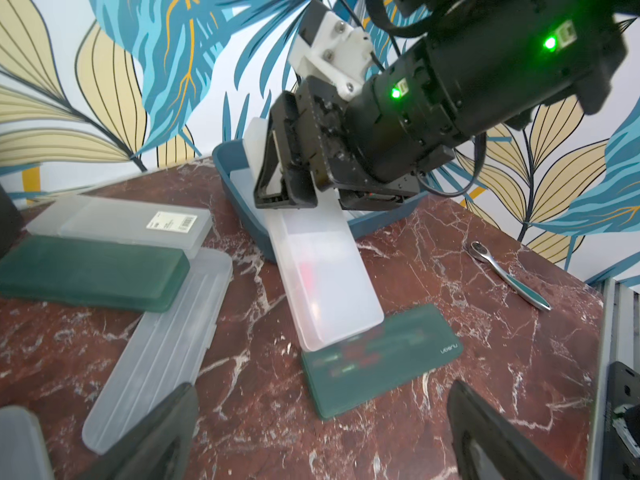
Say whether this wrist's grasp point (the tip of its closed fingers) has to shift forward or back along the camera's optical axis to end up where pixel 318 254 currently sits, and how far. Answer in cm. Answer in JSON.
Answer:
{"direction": "forward", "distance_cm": 13.2}

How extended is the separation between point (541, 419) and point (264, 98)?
717 mm

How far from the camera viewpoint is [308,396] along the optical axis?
29.5cm

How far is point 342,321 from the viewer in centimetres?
20.6

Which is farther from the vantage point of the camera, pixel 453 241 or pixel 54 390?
pixel 453 241

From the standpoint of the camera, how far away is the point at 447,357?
0.328 meters

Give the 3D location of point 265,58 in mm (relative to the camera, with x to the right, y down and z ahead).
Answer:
(-118, -367, 579)

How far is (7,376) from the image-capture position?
26.1cm

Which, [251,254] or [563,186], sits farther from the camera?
[563,186]

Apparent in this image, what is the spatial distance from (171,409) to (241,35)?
0.613 metres

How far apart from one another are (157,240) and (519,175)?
26.62 inches

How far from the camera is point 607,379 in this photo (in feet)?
1.229

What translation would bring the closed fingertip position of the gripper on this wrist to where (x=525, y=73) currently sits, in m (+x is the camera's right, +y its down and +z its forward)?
(0.083, -0.113, 0.013)

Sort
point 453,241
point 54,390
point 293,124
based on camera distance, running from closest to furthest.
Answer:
1. point 293,124
2. point 54,390
3. point 453,241

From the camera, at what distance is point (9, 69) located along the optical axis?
1.115ft

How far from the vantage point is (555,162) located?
0.514 metres

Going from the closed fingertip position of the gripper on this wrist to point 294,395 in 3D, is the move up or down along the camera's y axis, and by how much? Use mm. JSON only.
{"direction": "down", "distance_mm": 109}

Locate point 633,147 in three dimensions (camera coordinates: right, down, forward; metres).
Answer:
(0.513, -0.143, 0.437)

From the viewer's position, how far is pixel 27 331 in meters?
0.289

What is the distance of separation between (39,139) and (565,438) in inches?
30.95

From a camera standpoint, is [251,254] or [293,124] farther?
[251,254]

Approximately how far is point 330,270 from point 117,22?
46.8cm

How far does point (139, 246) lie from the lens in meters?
0.336

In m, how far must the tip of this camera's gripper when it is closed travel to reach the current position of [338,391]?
0.213

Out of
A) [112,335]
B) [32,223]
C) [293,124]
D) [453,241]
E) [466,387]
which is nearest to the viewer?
[466,387]

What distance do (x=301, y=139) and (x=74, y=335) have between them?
32.7 cm

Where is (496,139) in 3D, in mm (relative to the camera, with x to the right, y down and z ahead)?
(372, -199, 566)
